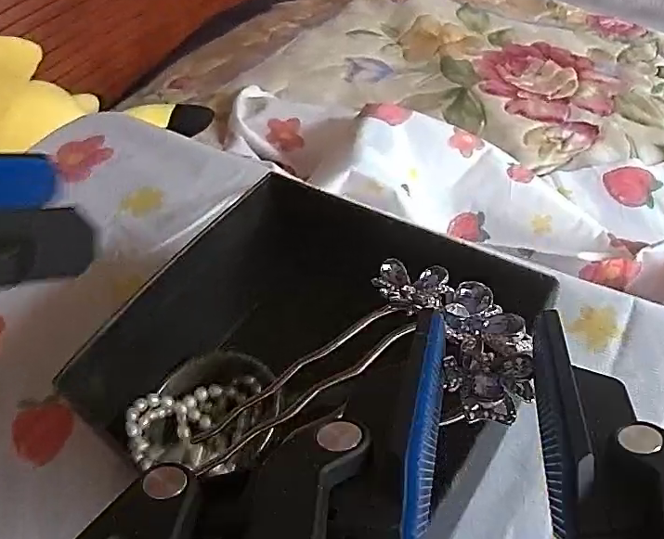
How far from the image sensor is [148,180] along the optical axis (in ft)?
1.138

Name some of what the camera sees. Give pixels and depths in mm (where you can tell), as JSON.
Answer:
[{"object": "pearl strand", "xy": [166, 418]}, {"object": "black open box", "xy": [269, 265], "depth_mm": 255}]

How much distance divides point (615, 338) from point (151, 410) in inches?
7.63

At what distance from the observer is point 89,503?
0.681ft

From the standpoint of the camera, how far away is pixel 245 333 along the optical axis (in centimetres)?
25.4

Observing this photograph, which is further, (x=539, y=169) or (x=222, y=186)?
(x=539, y=169)

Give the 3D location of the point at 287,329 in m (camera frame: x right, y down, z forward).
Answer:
(-0.020, 0.027, 0.255)

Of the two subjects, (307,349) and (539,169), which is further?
(539,169)

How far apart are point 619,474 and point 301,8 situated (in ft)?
3.814

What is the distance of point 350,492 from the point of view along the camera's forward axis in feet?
0.262

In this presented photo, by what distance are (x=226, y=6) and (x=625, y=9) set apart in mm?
1341

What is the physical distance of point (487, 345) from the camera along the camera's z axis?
129 millimetres

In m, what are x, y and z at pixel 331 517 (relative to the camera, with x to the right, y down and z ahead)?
(-0.002, 0.035, 0.076)

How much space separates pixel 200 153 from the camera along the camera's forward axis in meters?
0.362

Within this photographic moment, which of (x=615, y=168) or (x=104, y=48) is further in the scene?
(x=104, y=48)

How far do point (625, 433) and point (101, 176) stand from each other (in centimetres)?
35.3

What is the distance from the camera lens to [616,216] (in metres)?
0.638

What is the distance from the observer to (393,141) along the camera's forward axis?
644mm
